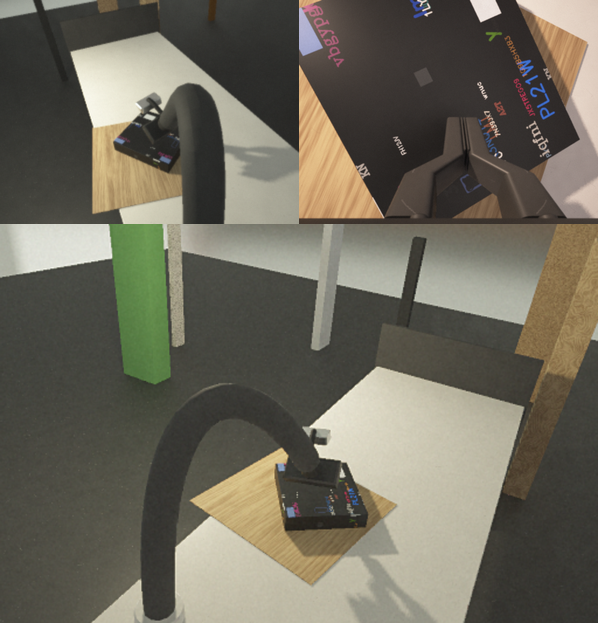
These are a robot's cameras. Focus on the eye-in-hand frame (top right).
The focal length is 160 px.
the box at [427, 80] depth from viewpoint (inches): 5.6
pixel [348, 123] camera range (inches): 5.2
distance camera to pixel [520, 58] (inches): 6.1
pixel [523, 95] vs pixel [551, 186] farther: pixel [551, 186]
distance from camera to pixel [329, 68] (inches): 5.2
distance camera to pixel [411, 80] (inches): 5.5
distance camera to pixel [488, 12] (inches): 6.0
